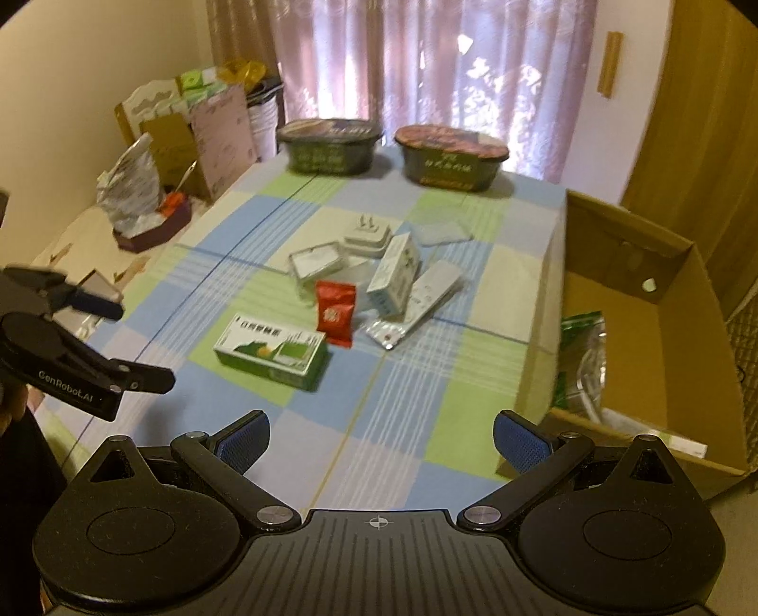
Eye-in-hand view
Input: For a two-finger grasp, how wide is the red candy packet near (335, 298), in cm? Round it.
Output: roughly 4 cm
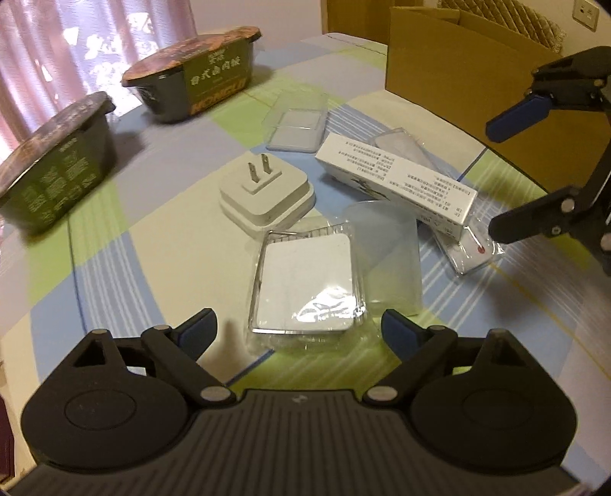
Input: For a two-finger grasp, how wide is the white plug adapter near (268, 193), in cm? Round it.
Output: roughly 7 cm
